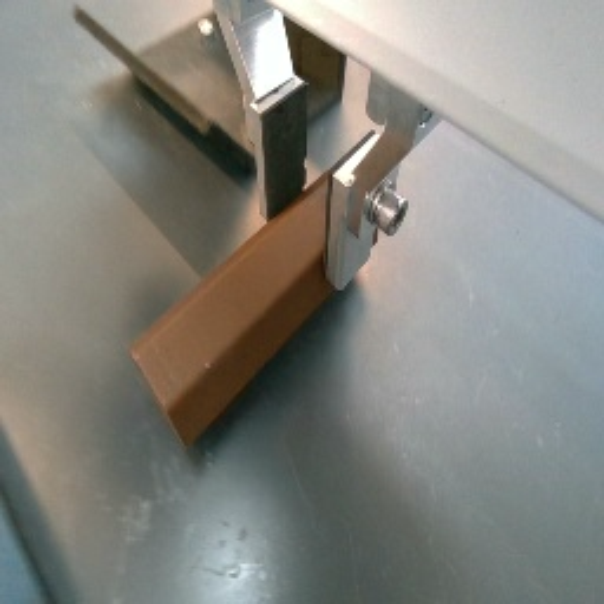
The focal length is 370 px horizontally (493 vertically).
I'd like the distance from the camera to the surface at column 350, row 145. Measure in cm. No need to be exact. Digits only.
22
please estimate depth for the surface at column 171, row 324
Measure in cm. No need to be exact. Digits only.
13
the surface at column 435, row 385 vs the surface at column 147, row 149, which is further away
surface at column 147, row 149
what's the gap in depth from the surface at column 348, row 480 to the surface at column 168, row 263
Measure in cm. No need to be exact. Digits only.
4
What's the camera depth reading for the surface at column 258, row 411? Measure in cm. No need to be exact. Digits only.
14
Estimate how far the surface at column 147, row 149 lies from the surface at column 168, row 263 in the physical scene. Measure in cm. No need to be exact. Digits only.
7
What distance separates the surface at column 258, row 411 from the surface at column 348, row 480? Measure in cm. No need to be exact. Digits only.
4
